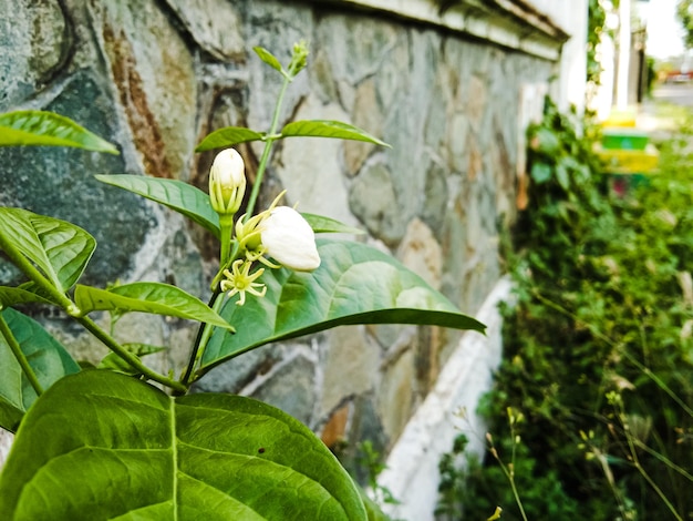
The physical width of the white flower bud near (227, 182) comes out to 1.1 centimetres.
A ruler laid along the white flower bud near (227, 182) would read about 2.0 centimetres.
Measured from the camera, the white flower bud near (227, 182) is 32.7 centimetres away.
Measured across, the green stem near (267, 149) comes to 0.2 centimetres.
